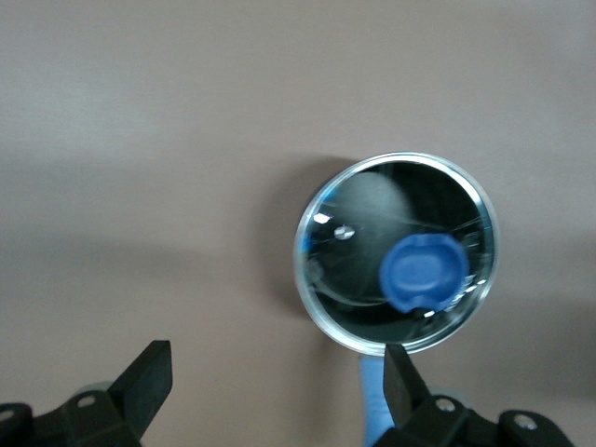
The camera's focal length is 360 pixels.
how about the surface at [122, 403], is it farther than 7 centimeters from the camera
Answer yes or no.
yes
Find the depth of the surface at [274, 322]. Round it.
38 centimeters
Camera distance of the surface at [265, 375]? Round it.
39 centimeters
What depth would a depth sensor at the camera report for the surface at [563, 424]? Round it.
43 centimeters
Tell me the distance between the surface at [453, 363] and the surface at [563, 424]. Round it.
16 centimeters
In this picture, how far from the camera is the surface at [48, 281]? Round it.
36 centimeters
